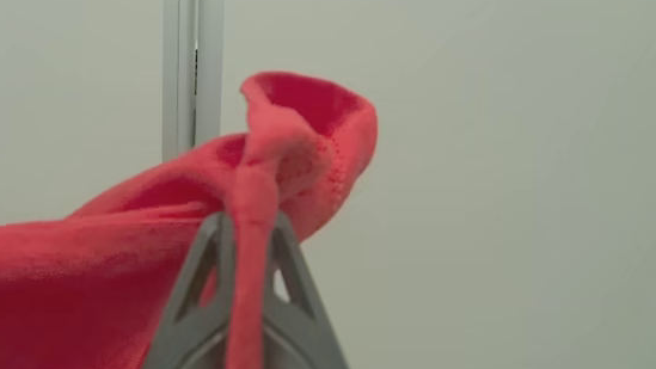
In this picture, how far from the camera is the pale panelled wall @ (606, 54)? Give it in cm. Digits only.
65.4
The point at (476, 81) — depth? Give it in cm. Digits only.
66.5
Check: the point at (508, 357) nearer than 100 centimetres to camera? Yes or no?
yes
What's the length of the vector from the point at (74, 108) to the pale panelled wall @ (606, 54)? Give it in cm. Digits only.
60.1
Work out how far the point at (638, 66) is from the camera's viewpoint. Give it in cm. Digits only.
65.4
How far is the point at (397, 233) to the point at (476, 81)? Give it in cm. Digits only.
18.6
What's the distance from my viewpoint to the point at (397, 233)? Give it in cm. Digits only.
68.5
